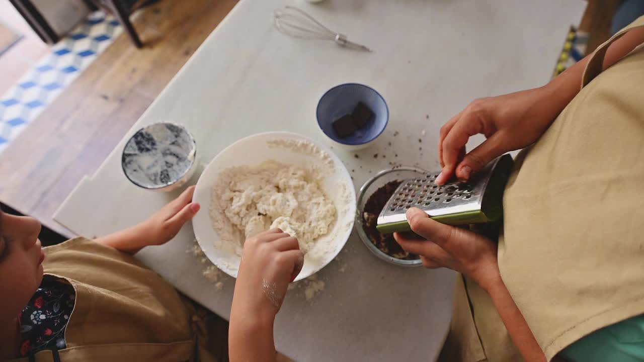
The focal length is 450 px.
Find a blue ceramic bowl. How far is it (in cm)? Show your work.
Location: (346, 105)
Edges: (317, 104), (388, 121)
Apparent size = √((388 - 317)² + (121 - 104)²) = 73 px
Physical size ≈ 12.1 cm
Distance = focal length × physical size / apparent size = 450 × 12.1 / 73 = 74.6 cm
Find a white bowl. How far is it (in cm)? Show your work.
Location: (283, 155)
Edges: (192, 197), (354, 201)
Apparent size = √((354 - 192)² + (201 - 197)²) = 162 px
Physical size ≈ 23.9 cm
Distance = focal length × physical size / apparent size = 450 × 23.9 / 162 = 66.4 cm
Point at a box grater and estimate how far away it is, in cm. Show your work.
Location: (450, 198)
Edges: (379, 216), (505, 185)
Apparent size = √((505 - 379)² + (216 - 185)²) = 130 px
Physical size ≈ 16.0 cm
Distance = focal length × physical size / apparent size = 450 × 16.0 / 130 = 55.4 cm
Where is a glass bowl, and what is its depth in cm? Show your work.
Location: (368, 192)
Edges: (380, 258), (386, 169)
Apparent size = √((386 - 380)² + (258 - 169)²) = 89 px
Physical size ≈ 13.6 cm
Distance = focal length × physical size / apparent size = 450 × 13.6 / 89 = 68.8 cm
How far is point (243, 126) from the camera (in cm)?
76.4
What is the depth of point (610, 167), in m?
0.440
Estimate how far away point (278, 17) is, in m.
0.860
